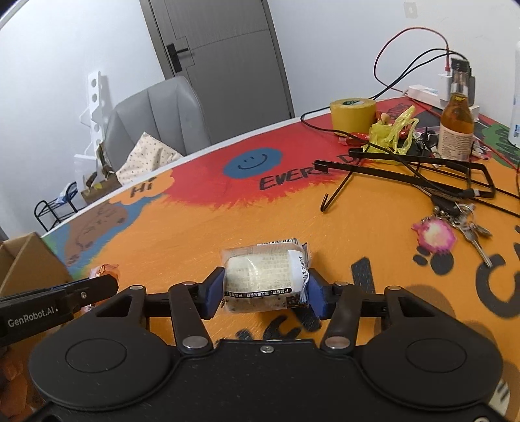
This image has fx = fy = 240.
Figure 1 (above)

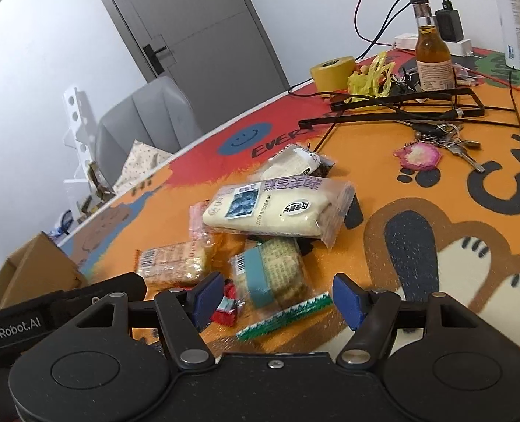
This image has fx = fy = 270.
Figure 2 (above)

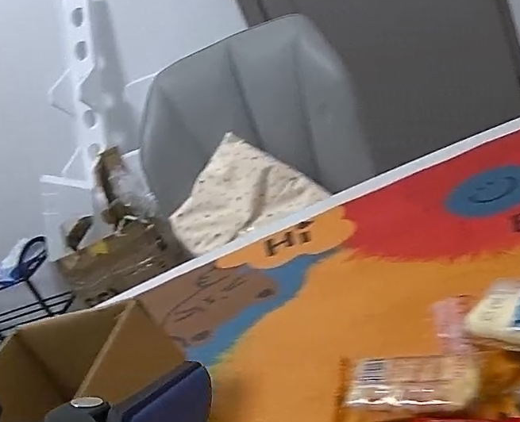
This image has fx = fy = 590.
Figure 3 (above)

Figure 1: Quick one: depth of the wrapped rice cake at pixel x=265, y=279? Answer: Roughly 13.1 centimetres.
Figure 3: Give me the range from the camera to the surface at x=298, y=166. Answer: Roughly 123.6 centimetres.
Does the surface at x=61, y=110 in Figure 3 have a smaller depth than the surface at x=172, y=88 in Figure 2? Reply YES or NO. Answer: NO.
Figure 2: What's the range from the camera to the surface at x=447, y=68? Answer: Roughly 25.9 centimetres.
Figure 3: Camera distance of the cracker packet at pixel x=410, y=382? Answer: Roughly 34.0 centimetres.
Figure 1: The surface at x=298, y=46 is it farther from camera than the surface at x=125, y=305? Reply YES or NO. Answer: YES.
